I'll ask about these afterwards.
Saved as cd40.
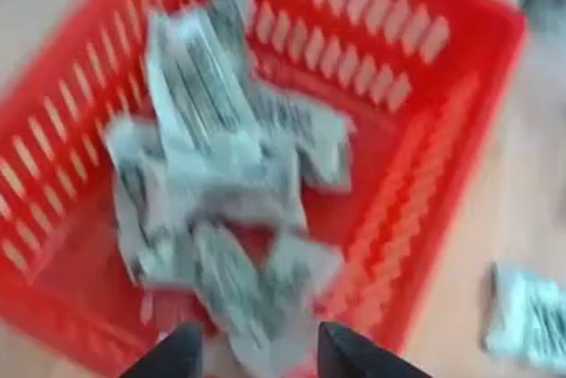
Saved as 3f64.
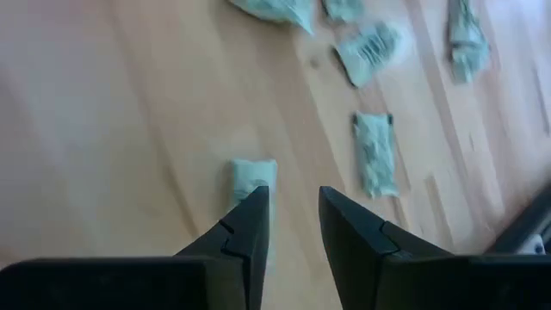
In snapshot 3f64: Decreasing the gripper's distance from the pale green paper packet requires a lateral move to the right.
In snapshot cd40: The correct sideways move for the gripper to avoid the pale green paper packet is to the left.
